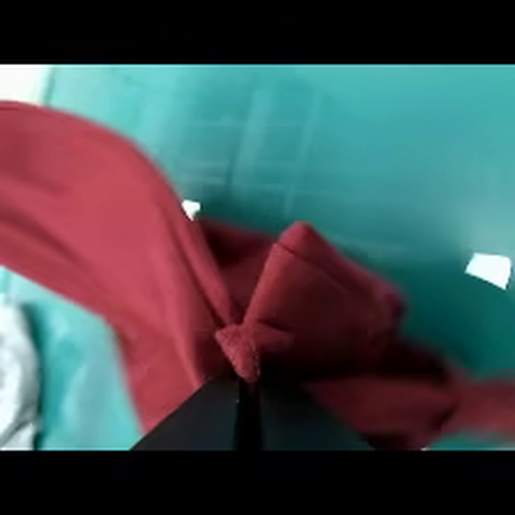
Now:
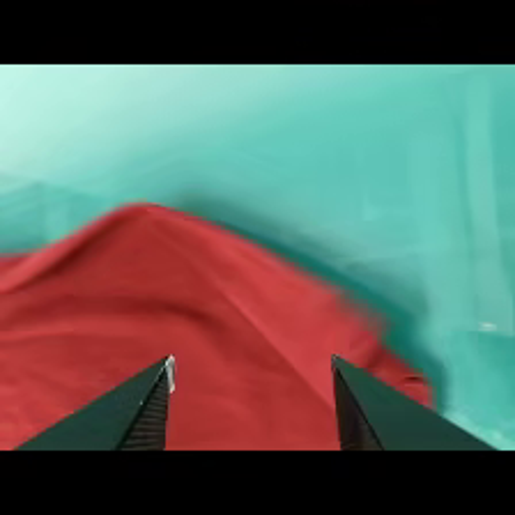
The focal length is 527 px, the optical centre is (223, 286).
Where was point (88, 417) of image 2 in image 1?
on the gripper
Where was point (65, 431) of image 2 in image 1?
on the gripper
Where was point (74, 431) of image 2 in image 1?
on the gripper
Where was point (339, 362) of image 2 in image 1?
on the gripper
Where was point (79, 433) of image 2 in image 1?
on the gripper
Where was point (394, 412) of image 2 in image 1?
on the gripper
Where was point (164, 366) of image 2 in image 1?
on the gripper
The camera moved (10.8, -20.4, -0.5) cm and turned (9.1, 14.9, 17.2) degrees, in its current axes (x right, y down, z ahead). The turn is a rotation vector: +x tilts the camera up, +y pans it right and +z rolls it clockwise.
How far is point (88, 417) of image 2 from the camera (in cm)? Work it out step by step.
Same point in image 1: it moves with the camera, so can't triangulate
Depth by eye ≈ 14.5 cm
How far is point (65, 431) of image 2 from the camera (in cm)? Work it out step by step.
Same point in image 1: it moves with the camera, so can't triangulate
Depth by eye ≈ 13.7 cm
